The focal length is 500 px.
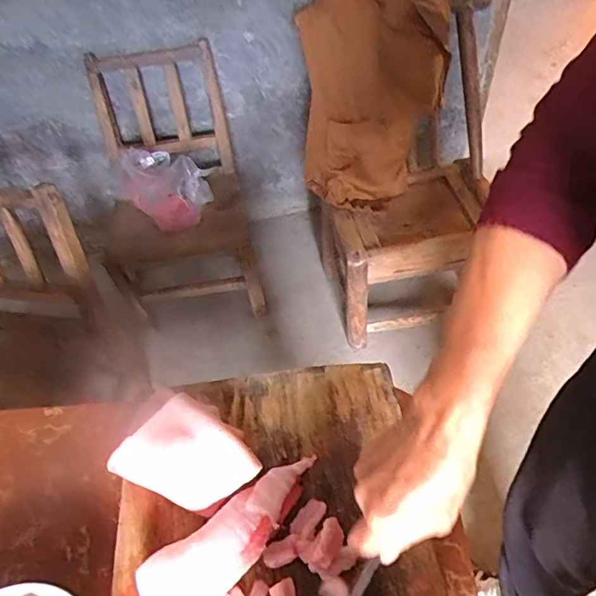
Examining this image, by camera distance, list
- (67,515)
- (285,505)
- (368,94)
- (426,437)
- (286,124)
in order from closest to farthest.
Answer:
(426,437), (285,505), (67,515), (368,94), (286,124)

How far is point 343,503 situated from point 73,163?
119.4cm

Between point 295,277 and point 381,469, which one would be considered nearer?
point 381,469

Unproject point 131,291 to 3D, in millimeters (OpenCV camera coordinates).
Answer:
(-391, -14, 1179)

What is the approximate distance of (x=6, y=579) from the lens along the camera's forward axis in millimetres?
458

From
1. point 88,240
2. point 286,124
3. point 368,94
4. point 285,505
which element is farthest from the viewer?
point 88,240

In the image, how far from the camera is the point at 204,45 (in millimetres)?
1112

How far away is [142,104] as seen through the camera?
1214 millimetres

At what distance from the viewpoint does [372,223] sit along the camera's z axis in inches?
46.32

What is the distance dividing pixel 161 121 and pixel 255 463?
1.075 meters

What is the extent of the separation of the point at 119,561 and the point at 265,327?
96.5cm

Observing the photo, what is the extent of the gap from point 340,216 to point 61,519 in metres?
0.841

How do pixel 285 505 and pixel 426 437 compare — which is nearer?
pixel 426 437

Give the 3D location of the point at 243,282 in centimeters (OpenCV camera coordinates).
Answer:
(-14.1, -4.0, 129.4)

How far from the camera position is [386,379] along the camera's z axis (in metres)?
0.530

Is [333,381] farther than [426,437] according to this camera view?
Yes

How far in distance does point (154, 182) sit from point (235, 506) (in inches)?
33.36

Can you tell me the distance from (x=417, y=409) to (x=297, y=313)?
1.069 m

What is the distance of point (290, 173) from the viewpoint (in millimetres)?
1484

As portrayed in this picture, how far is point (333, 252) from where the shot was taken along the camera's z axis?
1405mm

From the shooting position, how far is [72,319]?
3.391 feet

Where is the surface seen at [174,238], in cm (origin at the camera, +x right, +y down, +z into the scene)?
(-28.2, -13.7, 114.6)

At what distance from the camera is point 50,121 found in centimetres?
120.7
